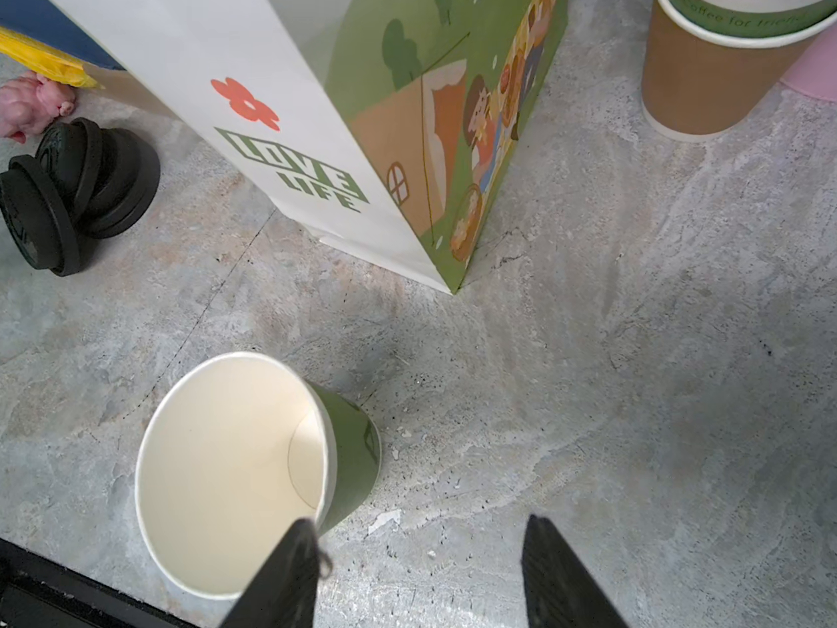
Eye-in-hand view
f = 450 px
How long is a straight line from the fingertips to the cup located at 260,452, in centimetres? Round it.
approx. 20 cm
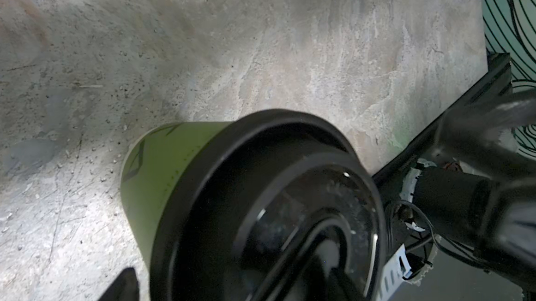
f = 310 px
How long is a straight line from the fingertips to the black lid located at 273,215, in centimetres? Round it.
approx. 3 cm
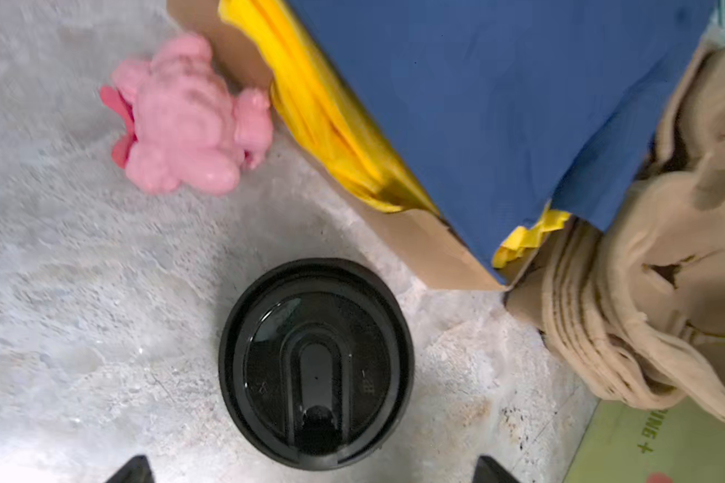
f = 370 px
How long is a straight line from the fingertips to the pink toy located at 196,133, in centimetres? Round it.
approx. 12 cm
